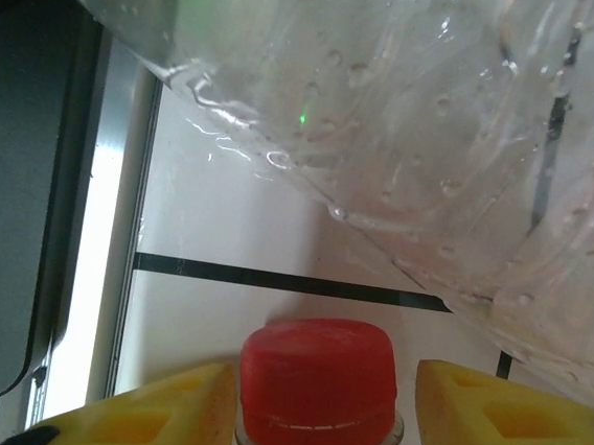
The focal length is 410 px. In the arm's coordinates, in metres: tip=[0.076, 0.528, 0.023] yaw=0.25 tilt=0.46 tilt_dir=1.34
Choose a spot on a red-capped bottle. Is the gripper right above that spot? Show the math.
Red-capped bottle: pixel (318, 366)
Going straight down, the gripper lands at: (324, 381)
Error right in the picture ≈ -0.006 m
Error up in the picture ≈ 0.011 m
Picture right, in the arm's axes = (cos(yaw), sin(yaw)) = (cos(0.25), sin(0.25)) = (0.969, 0.247)
Picture up, in the arm's axes = (-sin(yaw), cos(yaw)) = (-0.247, 0.969)
Move = error right × picture right + error up × picture up = -0.006 × (0.969, 0.247) + 0.011 × (-0.247, 0.969) = (-0.009, 0.009) m
Goal = tip + move = (0.076, 0.528) + (-0.009, 0.009) = (0.067, 0.537) m
Distance to move = √((-0.009)² + 0.009²) = 0.013 m
Lined up (within 0.02 m)? 0.013 < 0.02, so yes
